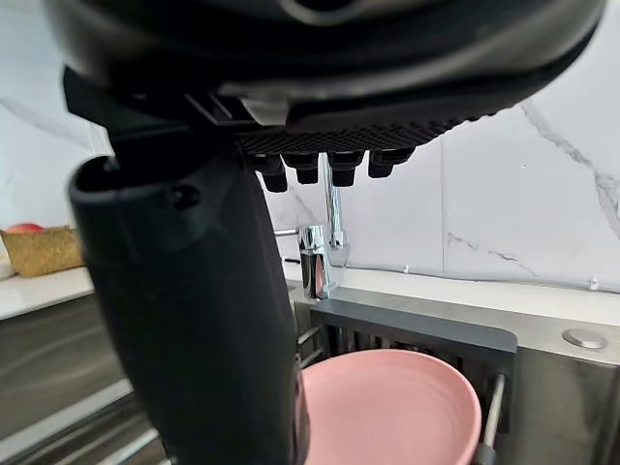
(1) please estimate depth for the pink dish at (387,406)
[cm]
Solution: Roughly 25 cm
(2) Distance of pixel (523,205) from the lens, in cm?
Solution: Roughly 36 cm
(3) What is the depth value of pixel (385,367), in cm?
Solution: Roughly 29 cm
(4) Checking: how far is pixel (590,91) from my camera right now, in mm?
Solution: Roughly 304 mm
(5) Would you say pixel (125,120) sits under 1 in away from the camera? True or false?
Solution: False
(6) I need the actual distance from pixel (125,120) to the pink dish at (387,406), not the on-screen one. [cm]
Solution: Roughly 28 cm
